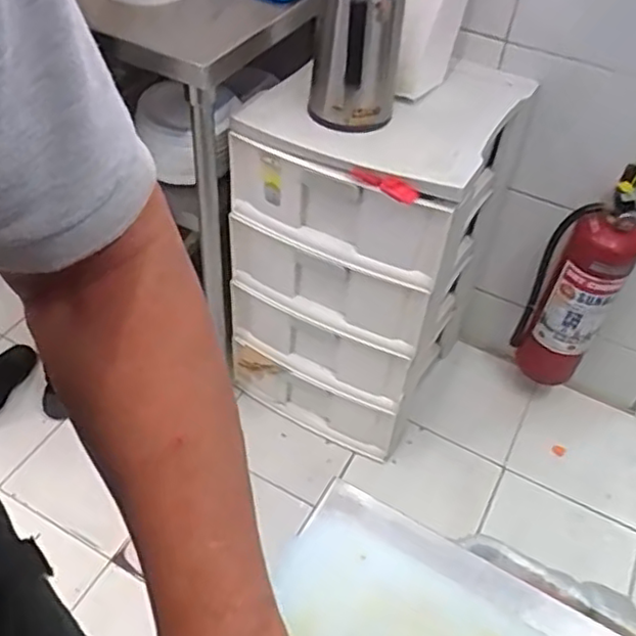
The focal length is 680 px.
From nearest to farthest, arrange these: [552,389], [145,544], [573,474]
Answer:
[145,544] < [573,474] < [552,389]

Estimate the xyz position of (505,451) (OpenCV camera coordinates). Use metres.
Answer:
(0.446, 0.316, 1.646)

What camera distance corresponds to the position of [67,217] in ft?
0.91

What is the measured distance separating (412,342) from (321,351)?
0.22 meters

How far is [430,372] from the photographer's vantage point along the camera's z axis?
170.2cm

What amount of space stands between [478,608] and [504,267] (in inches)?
51.16

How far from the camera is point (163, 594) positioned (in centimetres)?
33.3

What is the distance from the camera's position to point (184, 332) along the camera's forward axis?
13.42 inches

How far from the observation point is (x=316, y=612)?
439mm

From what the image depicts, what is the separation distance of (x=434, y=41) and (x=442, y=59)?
0.114ft

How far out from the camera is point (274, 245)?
4.118 ft

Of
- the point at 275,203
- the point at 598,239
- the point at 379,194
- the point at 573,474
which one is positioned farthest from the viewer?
the point at 573,474

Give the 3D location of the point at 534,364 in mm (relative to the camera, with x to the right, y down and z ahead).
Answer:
(548, 116, 1747)

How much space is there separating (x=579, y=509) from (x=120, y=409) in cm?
148.8

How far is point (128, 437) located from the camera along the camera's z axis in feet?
1.08

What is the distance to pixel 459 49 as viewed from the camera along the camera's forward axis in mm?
1428

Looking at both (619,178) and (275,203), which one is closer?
(275,203)

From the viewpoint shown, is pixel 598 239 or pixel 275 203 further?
pixel 598 239

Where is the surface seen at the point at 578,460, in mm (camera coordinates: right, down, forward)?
(617, 337, 1645)

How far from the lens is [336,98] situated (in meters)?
1.08

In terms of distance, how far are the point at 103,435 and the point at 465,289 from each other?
152.1 centimetres

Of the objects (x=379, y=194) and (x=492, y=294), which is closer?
(x=379, y=194)

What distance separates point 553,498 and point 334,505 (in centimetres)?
122.6
